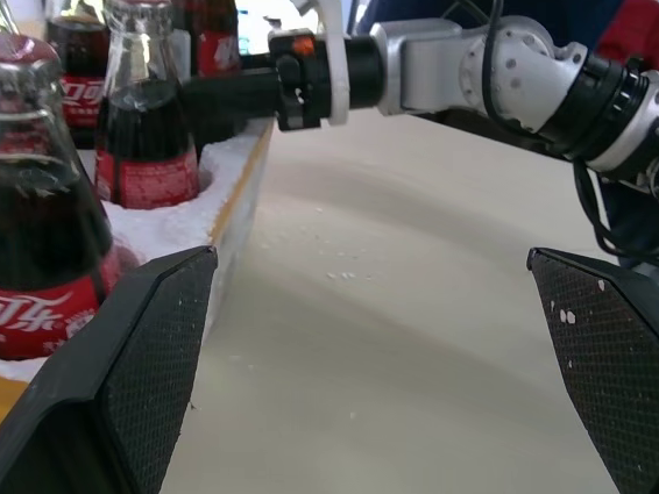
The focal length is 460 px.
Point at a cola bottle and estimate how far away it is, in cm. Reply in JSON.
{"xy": [37, 257], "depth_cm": 14.8}
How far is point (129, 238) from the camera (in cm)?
20.4
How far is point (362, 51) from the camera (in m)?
0.283
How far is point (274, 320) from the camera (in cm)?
30.5
